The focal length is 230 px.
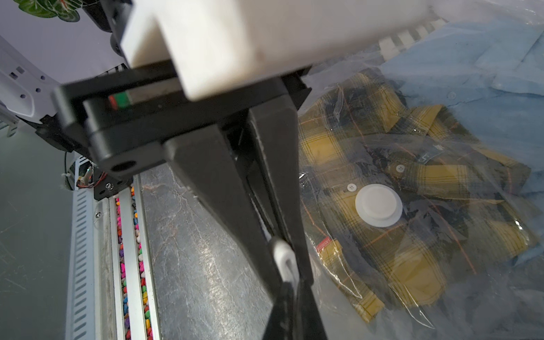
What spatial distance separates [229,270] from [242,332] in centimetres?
7.4

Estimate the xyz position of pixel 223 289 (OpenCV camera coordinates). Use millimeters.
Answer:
(-66, 154, 333)

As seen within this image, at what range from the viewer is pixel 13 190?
0.56 metres

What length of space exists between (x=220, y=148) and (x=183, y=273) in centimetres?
33.0

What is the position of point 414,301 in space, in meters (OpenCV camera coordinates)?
(0.161, 0.137, 0.255)

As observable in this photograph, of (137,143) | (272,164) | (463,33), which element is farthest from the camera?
(463,33)

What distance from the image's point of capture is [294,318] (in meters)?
0.08

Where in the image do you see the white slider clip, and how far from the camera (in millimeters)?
(282,251), 103 millimeters

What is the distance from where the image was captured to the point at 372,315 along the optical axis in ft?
0.86

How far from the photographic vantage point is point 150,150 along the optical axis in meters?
0.08

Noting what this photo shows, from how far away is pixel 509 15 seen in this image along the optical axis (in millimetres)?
372

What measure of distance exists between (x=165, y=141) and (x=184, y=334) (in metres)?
0.33

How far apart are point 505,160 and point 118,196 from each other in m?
0.62

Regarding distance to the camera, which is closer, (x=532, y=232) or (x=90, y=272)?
(x=532, y=232)

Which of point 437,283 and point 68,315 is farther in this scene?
point 68,315

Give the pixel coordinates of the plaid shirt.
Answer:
(406,250)

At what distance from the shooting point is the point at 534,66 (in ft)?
0.98

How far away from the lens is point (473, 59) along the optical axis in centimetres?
35.0

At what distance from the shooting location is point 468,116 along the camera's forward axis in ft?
1.06
